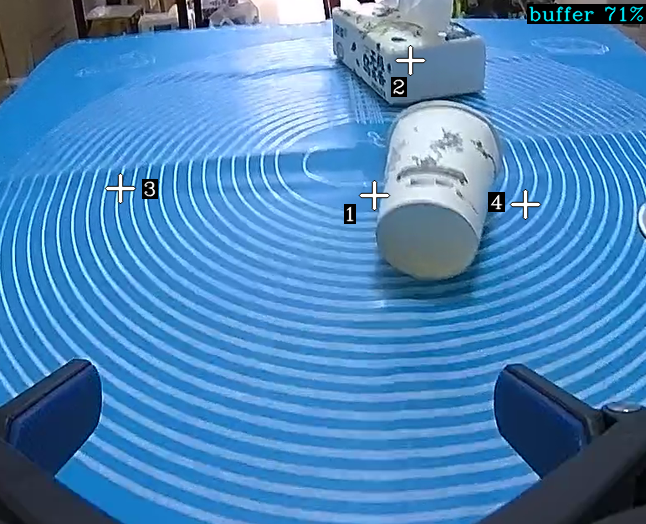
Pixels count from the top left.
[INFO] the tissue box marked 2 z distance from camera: 44 cm
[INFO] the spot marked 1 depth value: 36 cm
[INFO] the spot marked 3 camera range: 37 cm
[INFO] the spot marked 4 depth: 35 cm
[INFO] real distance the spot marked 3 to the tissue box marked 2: 22 cm
